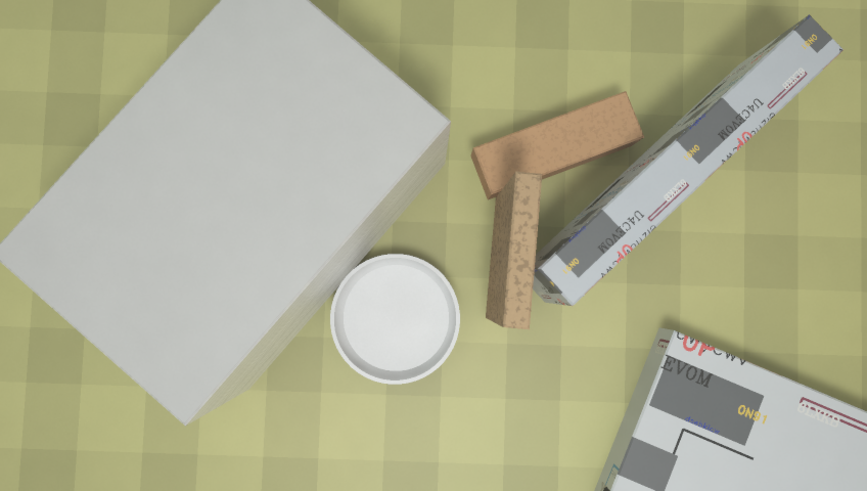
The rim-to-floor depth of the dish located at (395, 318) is 1.0 centimeters.
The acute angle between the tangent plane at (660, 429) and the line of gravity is 90°.
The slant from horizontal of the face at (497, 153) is 0°.
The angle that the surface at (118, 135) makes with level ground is 0°.
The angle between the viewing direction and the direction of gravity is 4°.
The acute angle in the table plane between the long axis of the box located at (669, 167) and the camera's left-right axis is 43°.
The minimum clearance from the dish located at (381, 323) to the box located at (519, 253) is 1.3 centimeters.
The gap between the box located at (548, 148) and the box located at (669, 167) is 0.7 centimeters.
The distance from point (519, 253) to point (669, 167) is 7.0 centimeters.
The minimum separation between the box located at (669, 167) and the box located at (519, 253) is 0.3 centimeters.
